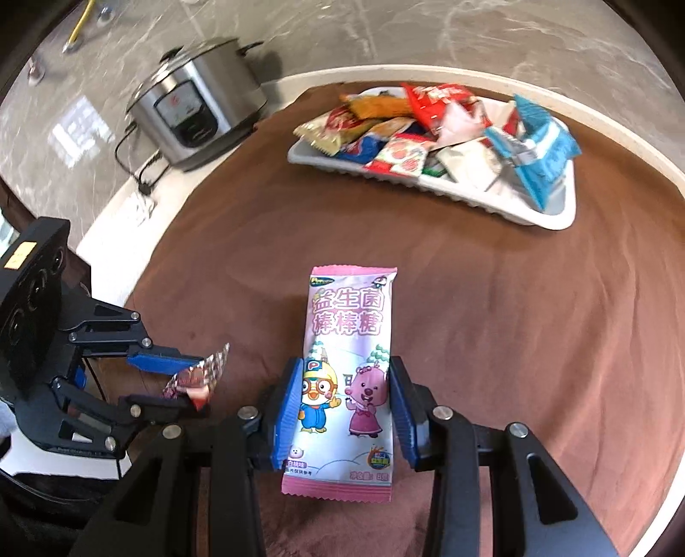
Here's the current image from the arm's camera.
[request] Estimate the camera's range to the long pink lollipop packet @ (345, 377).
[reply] Approximately 4.3 in.
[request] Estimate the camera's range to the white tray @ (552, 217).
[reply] Approximately 5.0 in.
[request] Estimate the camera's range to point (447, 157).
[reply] Approximately 7.1 in.
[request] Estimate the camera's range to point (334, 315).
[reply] Approximately 4.9 in.
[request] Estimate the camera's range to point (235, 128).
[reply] Approximately 14.2 in.
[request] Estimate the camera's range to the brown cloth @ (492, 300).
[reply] Approximately 5.7 in.
